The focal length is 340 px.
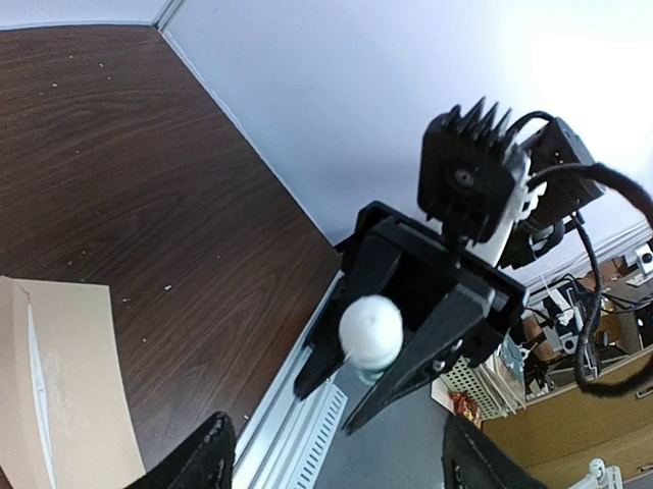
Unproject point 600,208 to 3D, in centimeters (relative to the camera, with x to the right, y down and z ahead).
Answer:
(54.6, -9.6, 55.9)

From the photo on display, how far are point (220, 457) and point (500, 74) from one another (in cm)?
67.0

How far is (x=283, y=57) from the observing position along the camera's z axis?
2.038ft

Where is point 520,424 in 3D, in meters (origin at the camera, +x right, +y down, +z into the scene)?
(1.528, 1.396, 2.315)

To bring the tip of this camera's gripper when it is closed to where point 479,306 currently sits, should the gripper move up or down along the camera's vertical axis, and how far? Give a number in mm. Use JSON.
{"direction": "up", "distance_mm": 30}

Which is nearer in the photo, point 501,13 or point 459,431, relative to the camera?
point 459,431

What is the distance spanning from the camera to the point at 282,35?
1.963 ft

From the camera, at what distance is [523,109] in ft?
1.744

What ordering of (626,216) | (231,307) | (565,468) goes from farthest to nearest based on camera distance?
(565,468), (626,216), (231,307)

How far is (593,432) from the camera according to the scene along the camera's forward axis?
5.797 feet

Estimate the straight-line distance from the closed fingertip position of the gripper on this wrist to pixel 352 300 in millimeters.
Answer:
65

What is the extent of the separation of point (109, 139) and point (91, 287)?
9.10 inches

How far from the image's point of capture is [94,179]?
358 mm

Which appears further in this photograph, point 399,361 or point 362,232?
point 362,232

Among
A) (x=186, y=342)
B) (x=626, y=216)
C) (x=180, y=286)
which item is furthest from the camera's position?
(x=626, y=216)

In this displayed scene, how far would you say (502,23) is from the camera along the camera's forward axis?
0.471 metres

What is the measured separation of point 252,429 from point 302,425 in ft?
0.271

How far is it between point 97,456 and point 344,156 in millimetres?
647

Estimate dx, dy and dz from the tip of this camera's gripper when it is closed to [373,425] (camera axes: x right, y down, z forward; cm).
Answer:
(6.5, 23.9, 44.3)

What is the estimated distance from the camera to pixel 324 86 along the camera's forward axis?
62.8 cm

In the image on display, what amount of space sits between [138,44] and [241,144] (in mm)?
317

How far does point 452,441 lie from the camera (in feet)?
0.275

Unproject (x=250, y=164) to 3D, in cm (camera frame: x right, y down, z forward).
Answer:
(-16.4, -17.5, 63.4)

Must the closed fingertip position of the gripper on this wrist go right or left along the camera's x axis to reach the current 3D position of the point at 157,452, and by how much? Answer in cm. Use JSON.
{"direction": "left", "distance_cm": 18.1}

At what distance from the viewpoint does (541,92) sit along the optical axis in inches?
19.89

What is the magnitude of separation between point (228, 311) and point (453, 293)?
0.359 metres
